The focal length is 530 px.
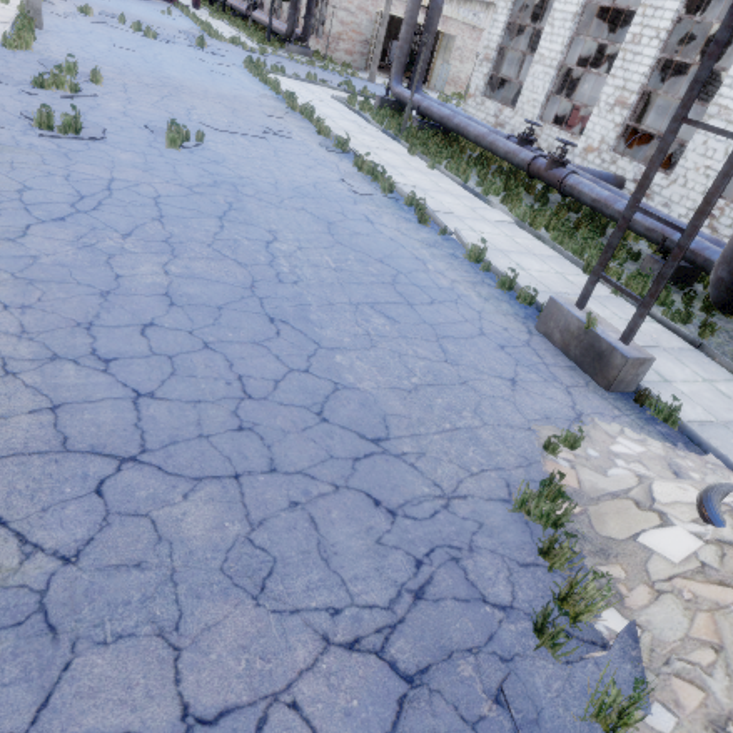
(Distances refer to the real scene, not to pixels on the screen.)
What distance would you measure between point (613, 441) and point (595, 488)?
1.12 m

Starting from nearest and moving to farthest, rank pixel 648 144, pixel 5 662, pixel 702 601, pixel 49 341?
pixel 5 662
pixel 702 601
pixel 49 341
pixel 648 144

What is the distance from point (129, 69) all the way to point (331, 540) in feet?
62.3

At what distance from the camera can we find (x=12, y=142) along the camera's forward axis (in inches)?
378

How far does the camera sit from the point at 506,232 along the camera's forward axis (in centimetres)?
1339

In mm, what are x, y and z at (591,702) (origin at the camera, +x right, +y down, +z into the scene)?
(1506, 2243, 3352)

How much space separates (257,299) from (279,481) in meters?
3.28

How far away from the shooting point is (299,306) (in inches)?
285

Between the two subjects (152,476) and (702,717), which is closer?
(702,717)

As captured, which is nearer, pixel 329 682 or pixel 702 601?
pixel 329 682

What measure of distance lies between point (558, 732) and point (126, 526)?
3176mm

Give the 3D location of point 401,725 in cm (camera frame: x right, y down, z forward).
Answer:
(21, 214, 301)

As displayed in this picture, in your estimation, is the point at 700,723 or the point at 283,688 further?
the point at 700,723

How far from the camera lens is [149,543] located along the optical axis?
144 inches

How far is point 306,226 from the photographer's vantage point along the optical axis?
9954 mm

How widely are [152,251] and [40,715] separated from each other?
599cm

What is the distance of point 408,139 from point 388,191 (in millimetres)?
8464

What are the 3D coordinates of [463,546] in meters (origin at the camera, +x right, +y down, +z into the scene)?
(0.81, 1.51, 4.32)

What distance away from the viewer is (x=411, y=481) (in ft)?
15.9

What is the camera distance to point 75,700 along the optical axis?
108 inches

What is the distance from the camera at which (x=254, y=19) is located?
4510 cm

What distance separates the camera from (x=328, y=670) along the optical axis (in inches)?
126

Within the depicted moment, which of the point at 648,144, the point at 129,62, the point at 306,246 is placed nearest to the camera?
the point at 306,246
